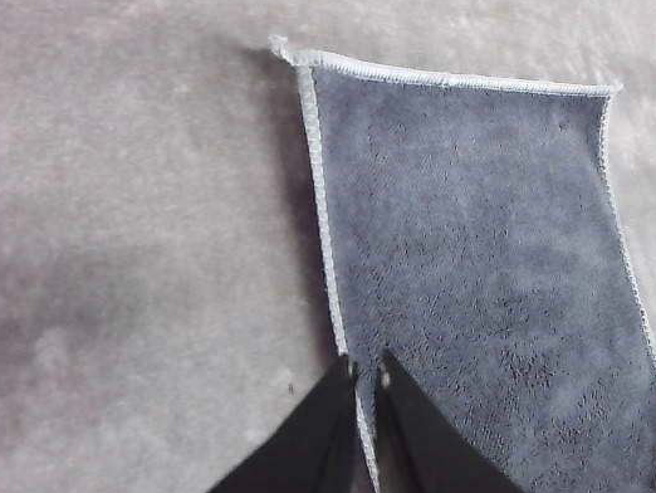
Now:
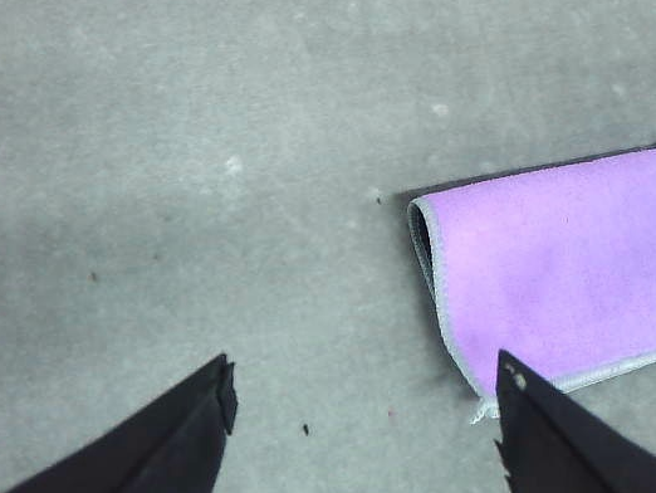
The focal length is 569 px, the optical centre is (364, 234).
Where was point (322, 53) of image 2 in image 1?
[216, 151]
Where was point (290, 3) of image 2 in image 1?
[169, 66]
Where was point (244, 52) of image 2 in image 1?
[84, 138]
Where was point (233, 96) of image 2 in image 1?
[58, 216]
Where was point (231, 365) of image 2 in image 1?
on the gripper
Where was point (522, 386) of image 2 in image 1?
on the gripper
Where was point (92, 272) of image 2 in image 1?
out of view
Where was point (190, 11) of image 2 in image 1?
out of view
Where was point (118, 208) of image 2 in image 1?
out of view
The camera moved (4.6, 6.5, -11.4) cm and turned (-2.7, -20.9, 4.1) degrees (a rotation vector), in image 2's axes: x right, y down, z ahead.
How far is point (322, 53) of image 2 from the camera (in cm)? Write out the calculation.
Match in image 1: (216, 151)
Lens distortion: small
Corrected for the turn = (216, 151) rotated by (2.7, 20.9, -4.1) degrees = (420, 129)
Shift in x = 420 - 322 = 98 px
Pixels from centre = 420 - 364 = 56 px
Depth = (focal length * move right - pixels from centre * move ahead) / shift = (569 * 4.6 - 56 * (-11.4)) / 98 = (2617.4 - (-638.4)) / 98 = 3255.8 / 98 = 33.2 cm
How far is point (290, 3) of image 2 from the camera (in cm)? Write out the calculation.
Match in image 1: (169, 66)
Lens distortion: small
Corrected for the turn = (169, 66) rotated by (2.7, 20.9, -4.1) degrees = (371, 53)
Shift in x = 371 - 290 = 81 px
Pixels from centre = 371 - 364 = 7 px
Depth = (focal length * move right - pixels from centre * move ahead) / shift = (569 * 4.6 - 7 * (-11.4)) / 81 = (2617.4 - (-79.8)) / 81 = 2697.2 / 81 = 33.3 cm
